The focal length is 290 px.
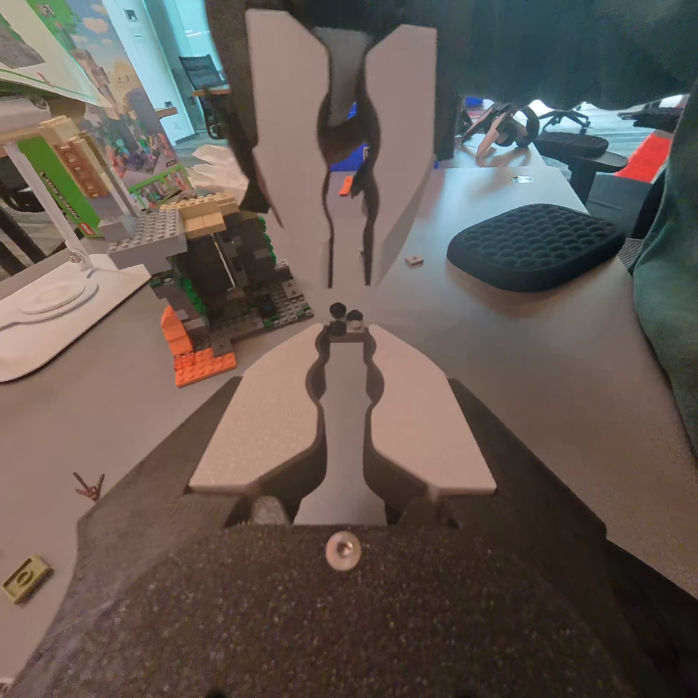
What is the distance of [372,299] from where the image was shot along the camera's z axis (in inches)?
11.77

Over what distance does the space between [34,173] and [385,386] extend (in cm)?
46.3

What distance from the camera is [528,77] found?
20.6cm

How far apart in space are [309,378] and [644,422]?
219 mm

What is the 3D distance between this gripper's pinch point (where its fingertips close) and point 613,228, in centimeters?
35.1

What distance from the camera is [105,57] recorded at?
42.7 cm

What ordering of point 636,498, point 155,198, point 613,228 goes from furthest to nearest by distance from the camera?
point 155,198, point 613,228, point 636,498

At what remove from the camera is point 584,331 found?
0.791 ft

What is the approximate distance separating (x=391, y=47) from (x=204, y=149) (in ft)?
2.15

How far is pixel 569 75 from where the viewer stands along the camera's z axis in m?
0.20

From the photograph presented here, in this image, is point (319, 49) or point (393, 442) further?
point (319, 49)

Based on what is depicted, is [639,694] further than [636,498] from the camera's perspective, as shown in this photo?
No

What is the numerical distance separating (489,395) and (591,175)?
89.4 cm

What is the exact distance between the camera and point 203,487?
62 millimetres

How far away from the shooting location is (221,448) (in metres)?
0.07

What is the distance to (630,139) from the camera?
285.5cm

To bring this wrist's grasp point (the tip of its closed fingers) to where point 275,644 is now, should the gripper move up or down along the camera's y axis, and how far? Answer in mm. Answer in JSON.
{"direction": "down", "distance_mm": 49}

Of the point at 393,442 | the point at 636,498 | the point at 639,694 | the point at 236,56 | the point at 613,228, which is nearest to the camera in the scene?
the point at 639,694

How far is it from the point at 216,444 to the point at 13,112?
0.41m

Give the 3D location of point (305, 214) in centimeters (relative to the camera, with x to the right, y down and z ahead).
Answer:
(-1.7, -5.1, 11.2)

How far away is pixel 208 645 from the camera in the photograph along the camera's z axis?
39 mm

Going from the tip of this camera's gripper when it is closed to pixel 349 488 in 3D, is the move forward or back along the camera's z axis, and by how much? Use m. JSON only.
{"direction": "forward", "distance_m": 0.028}

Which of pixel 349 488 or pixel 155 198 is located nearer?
pixel 349 488

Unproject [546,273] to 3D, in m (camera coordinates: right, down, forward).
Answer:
(0.186, -0.071, 0.276)

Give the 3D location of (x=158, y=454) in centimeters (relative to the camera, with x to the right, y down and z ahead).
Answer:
(-4.5, 2.5, 6.8)

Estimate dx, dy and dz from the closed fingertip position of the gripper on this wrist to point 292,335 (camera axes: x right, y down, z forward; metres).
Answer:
(-0.051, -0.004, 0.129)

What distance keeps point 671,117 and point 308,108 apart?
1.22m
